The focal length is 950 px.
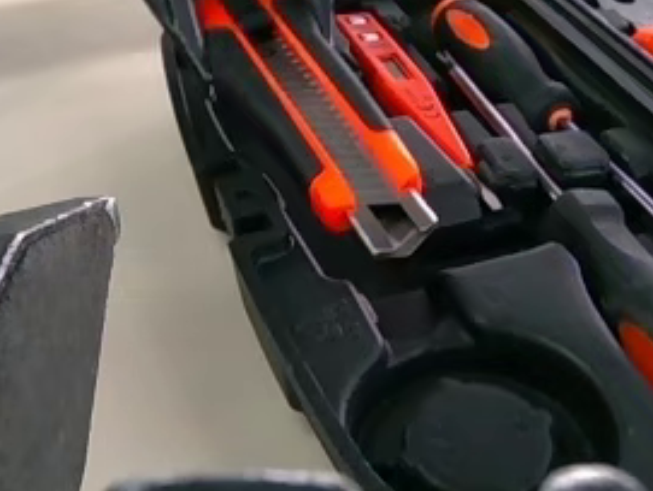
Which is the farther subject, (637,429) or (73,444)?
(637,429)

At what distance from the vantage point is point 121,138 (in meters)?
0.323

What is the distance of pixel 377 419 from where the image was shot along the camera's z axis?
0.217 m

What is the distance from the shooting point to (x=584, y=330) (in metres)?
0.228

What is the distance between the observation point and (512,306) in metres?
0.237

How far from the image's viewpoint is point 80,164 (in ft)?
1.019

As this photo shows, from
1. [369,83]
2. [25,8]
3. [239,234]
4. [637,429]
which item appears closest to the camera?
[637,429]

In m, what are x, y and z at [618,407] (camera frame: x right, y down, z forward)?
(0.064, 0.036, 0.210)

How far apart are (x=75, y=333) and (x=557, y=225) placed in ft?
0.636

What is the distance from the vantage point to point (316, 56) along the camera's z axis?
0.290m

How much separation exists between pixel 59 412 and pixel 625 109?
0.260m

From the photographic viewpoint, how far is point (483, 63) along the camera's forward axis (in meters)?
0.328

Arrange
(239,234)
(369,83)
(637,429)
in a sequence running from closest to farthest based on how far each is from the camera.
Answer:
(637,429)
(239,234)
(369,83)

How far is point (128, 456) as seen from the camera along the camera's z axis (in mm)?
219

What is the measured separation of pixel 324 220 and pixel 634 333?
0.083 meters

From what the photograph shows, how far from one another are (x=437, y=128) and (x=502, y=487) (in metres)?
0.129

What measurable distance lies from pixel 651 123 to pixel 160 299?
6.22 inches

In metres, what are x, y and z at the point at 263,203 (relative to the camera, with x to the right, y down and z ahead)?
(-0.017, -0.012, 0.260)

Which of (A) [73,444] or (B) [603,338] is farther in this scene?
(B) [603,338]

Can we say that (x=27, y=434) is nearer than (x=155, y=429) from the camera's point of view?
Yes

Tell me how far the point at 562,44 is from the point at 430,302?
134 millimetres

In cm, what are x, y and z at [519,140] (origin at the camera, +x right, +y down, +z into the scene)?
(6.1, -3.3, 29.7)

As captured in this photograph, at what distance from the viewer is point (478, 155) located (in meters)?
0.288
